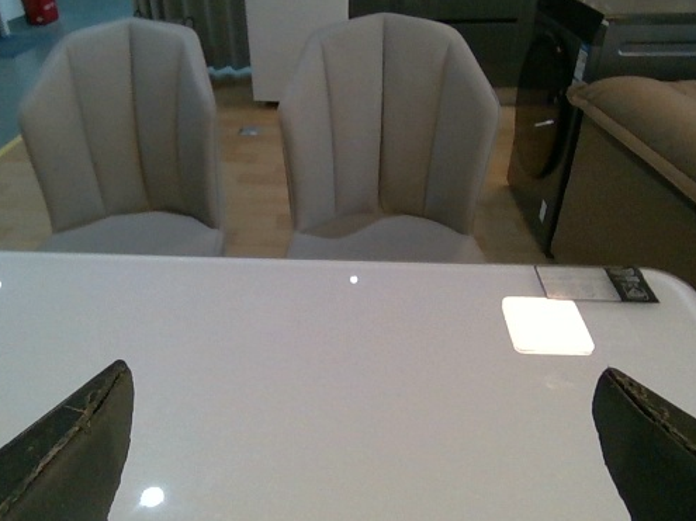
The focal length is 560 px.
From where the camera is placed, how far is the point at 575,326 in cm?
67.5

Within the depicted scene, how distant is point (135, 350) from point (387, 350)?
0.934 feet

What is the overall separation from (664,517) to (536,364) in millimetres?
565

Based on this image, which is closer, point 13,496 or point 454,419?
point 13,496

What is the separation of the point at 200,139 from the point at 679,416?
123.0 cm

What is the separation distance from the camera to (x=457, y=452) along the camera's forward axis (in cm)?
51.8

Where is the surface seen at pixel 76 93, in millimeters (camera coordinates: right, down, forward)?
(-597, -368, 1193)

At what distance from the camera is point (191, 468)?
0.489m

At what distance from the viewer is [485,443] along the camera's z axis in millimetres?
528

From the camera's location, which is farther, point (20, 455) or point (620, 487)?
point (620, 487)

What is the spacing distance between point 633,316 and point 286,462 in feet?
1.506

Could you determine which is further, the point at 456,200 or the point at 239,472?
the point at 456,200

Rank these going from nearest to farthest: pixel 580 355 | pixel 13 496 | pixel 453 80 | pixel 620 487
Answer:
pixel 13 496, pixel 620 487, pixel 580 355, pixel 453 80

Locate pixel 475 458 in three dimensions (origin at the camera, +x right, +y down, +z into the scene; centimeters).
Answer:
(11.5, 18.0, 51.2)

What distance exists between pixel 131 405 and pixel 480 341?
586 millimetres

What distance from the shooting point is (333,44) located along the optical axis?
1159 millimetres

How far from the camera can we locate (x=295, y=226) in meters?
1.337

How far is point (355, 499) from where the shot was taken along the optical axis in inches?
18.56

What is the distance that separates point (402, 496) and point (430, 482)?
0.096 ft

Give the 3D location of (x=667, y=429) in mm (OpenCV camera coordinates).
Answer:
(47, 25, 84)

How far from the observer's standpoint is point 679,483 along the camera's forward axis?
8.2cm

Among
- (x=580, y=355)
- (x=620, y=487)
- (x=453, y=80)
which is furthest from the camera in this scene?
(x=453, y=80)

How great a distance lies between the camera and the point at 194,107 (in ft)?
3.898
